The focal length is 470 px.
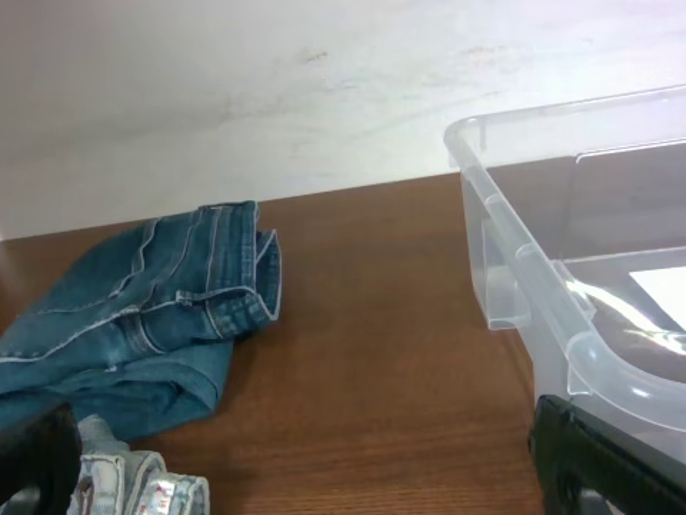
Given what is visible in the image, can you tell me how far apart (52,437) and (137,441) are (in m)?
0.26

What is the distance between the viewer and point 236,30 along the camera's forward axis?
529 mm

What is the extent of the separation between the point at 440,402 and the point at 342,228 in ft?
0.89

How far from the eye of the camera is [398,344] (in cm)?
35.9

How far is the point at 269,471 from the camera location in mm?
278

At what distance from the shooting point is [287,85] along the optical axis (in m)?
0.56

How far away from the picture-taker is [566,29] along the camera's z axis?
539 millimetres

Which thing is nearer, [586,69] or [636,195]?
[636,195]

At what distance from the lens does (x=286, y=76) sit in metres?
0.56

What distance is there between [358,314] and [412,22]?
0.35 meters

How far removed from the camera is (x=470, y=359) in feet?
1.10

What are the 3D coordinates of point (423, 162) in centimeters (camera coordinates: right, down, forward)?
(10.4, -12.4, 61.6)

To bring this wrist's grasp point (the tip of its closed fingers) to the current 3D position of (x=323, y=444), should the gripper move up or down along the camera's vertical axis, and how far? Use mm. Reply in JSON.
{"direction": "down", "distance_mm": 83}

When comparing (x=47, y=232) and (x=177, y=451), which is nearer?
(x=177, y=451)

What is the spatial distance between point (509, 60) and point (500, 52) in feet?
0.05

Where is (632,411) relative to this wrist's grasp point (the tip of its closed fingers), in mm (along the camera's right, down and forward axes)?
(86, 7, 35)

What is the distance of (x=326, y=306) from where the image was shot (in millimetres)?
411

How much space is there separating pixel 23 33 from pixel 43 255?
27.5 centimetres

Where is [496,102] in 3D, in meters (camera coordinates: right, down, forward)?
(0.186, -0.189, 0.579)

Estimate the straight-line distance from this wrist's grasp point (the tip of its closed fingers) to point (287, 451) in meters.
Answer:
0.21

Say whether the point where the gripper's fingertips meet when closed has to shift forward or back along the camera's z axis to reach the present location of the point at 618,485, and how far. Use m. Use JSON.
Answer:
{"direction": "back", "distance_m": 0.022}

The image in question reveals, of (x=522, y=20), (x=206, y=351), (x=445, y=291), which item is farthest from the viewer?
(x=522, y=20)

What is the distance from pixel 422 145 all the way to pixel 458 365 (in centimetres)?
35.0

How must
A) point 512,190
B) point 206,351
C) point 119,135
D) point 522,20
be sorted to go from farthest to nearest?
1. point 119,135
2. point 522,20
3. point 512,190
4. point 206,351

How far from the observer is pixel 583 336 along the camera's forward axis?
0.463ft

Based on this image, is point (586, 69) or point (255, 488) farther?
point (586, 69)

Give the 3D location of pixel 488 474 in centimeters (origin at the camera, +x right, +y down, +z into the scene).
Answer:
(7.9, 11.9, 26.0)
